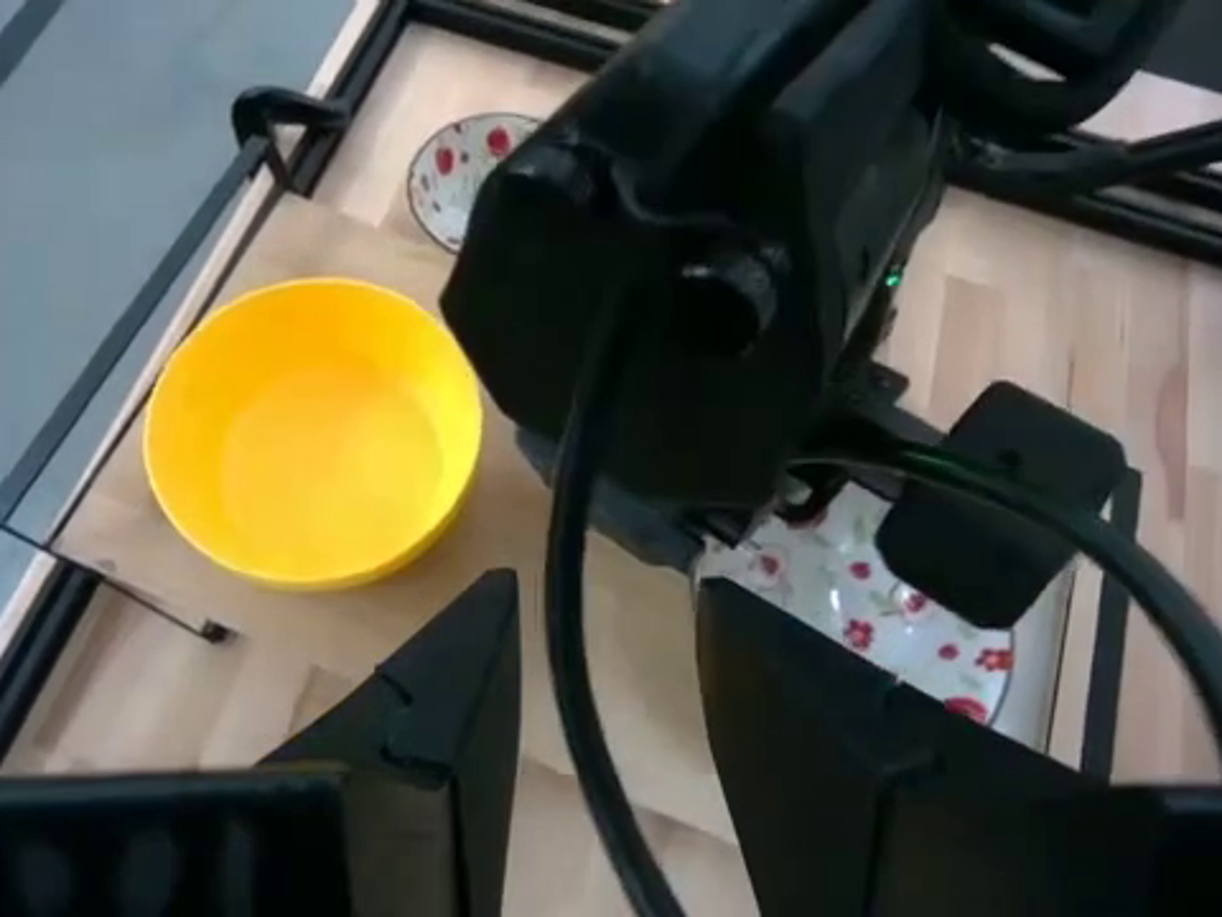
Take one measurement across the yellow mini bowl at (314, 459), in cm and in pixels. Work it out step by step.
True span ≈ 12.9 cm
Opposite edges: (143, 434), (479, 434)
Span in the image = 479 - 143 = 336 px
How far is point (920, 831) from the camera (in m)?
0.06
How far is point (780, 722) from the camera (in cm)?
7.8
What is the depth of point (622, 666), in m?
0.35
